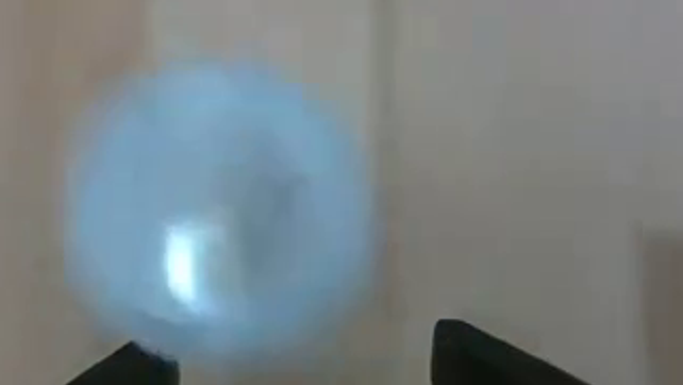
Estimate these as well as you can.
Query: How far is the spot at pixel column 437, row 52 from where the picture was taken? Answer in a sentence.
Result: Relative to the camera, the spot at pixel column 437, row 52 sits at a depth of 5.1 inches.
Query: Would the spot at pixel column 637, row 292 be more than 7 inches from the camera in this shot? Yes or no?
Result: No
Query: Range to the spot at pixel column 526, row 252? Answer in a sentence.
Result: The depth of the spot at pixel column 526, row 252 is 4.9 inches.
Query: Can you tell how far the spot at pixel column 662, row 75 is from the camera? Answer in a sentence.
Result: The depth at the spot at pixel column 662, row 75 is 5.1 inches.
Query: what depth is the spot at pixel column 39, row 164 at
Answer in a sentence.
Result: Seen from the camera, the spot at pixel column 39, row 164 lies at a depth of 5.2 inches.
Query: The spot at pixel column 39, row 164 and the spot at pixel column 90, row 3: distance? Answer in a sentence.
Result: A straight line from the spot at pixel column 39, row 164 to the spot at pixel column 90, row 3 would be 1.3 inches long.
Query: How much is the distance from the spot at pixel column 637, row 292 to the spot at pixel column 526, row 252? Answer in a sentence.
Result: Measured in 3D, the distance from the spot at pixel column 637, row 292 to the spot at pixel column 526, row 252 is 0.7 inches.
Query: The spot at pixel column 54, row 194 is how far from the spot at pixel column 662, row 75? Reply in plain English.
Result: Straight-line distance, the spot at pixel column 662, row 75 to the spot at pixel column 54, row 194: 4.4 inches.
